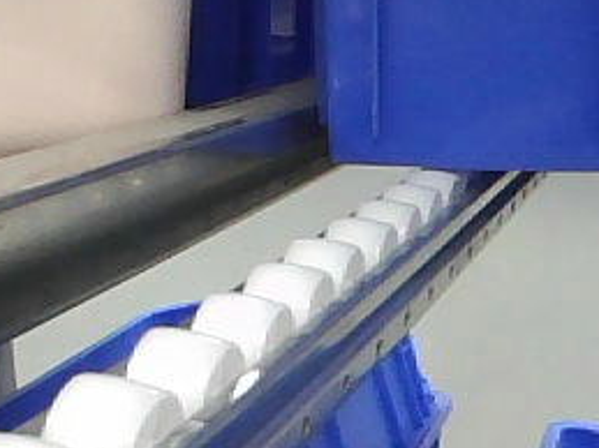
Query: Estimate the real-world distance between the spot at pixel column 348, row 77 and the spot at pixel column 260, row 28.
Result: 163 mm
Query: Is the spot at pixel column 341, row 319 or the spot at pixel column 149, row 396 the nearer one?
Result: the spot at pixel column 149, row 396
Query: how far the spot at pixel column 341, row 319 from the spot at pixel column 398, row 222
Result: 93 mm
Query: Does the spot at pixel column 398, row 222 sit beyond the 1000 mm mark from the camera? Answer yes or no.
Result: no
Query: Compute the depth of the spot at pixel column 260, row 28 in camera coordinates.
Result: 686 mm
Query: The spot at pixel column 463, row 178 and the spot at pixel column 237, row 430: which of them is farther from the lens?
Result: the spot at pixel column 463, row 178
